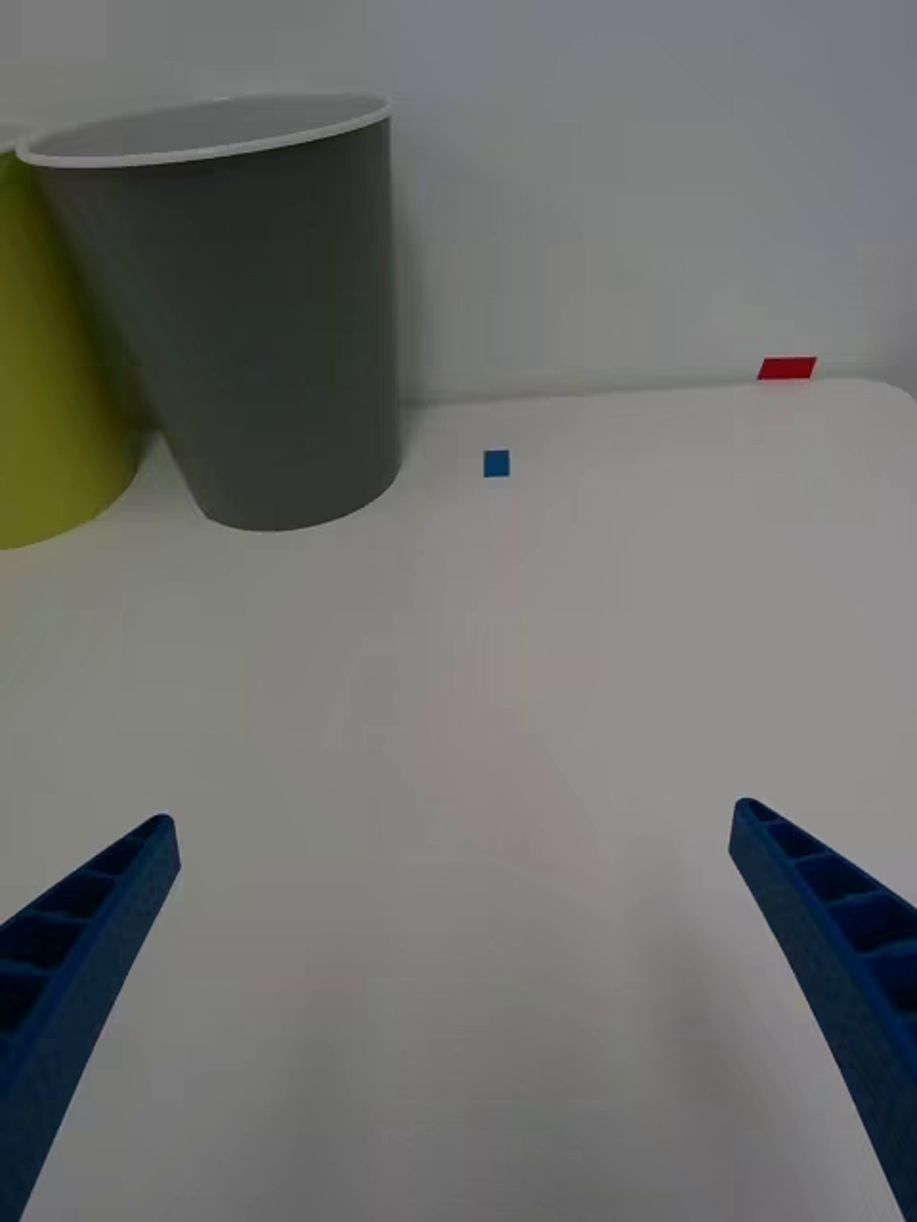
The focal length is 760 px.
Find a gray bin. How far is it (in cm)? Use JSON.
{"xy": [249, 316], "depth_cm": 39.9}
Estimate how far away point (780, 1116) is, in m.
0.23
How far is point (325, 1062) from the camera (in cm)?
25.6
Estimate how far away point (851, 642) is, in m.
0.39
